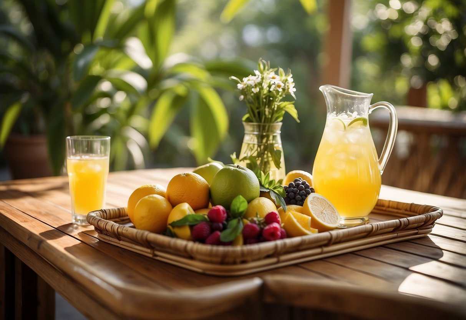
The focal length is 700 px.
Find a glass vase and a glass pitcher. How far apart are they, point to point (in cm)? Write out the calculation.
Glass vase: pixel (263, 149), depth: about 131.7 cm
Glass pitcher: pixel (351, 155), depth: about 121.3 cm
Gap in the image plane: about 14.9 cm
Depth gap = 131.7 - 121.3 = 10.4 cm
Total distance = sqrt(gap in the image plane^2 + depth gap^2) = sqrt(14.9^2 + 10.4^2) = 18.2 cm
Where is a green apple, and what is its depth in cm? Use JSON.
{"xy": [233, 185], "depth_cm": 112.5}
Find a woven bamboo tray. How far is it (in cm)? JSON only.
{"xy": [269, 252], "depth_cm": 100.5}
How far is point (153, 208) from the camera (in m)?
1.099
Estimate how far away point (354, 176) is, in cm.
120.6
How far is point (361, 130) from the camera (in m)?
1.223
